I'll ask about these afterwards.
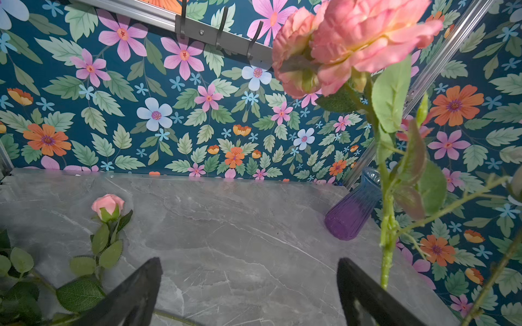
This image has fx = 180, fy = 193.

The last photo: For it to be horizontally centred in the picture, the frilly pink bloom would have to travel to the left.
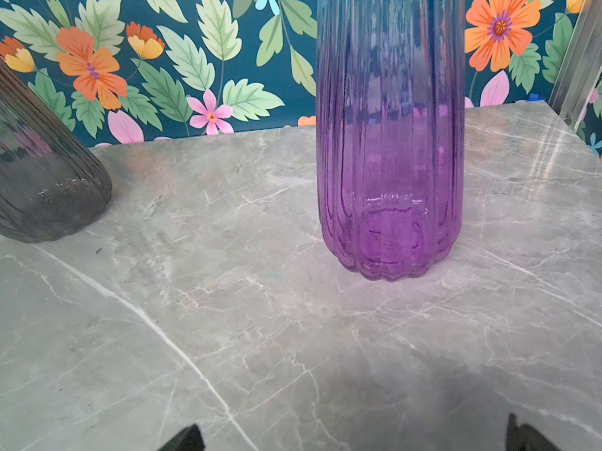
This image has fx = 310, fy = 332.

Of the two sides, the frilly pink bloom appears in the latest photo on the left.
